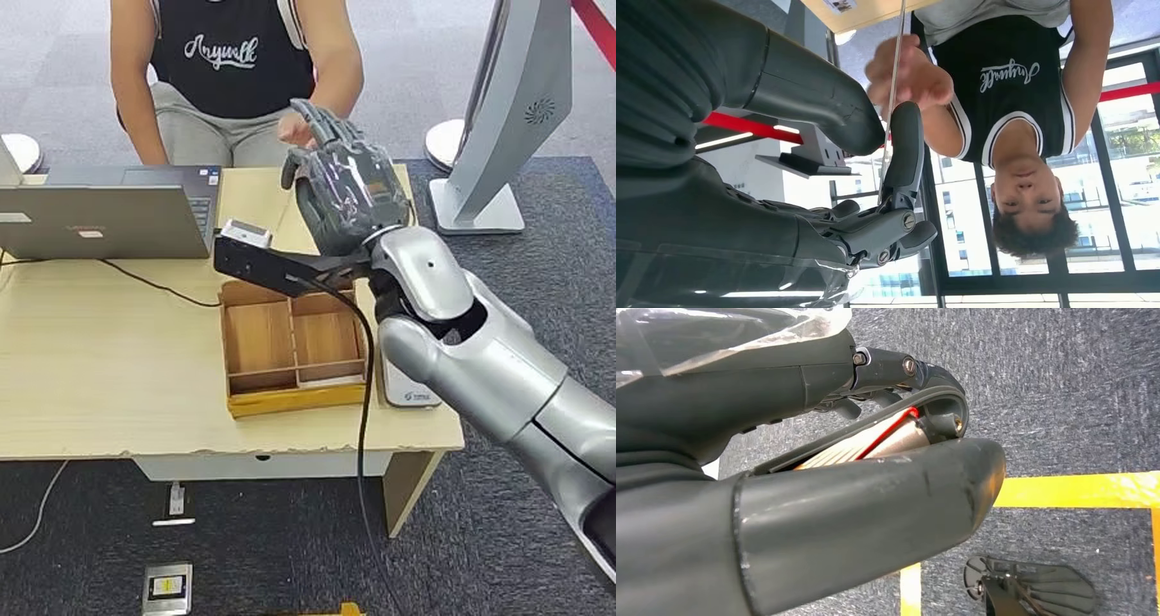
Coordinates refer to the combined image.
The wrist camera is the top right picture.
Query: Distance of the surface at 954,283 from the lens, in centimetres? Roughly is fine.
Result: Around 348 cm.
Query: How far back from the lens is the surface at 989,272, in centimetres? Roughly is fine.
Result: About 340 cm from the camera.
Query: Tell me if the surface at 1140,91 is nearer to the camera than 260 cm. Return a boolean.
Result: true
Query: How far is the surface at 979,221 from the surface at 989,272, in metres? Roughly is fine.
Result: roughly 0.63 m
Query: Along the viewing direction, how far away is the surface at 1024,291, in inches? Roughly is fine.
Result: It's 128 in away.
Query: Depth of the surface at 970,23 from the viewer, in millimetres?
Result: 843 mm, roughly.
